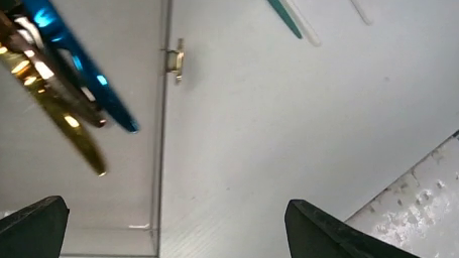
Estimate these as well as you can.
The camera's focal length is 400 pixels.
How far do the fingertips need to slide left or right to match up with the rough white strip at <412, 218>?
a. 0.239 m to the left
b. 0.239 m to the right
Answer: b
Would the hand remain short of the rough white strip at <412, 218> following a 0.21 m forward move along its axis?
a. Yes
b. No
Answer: b
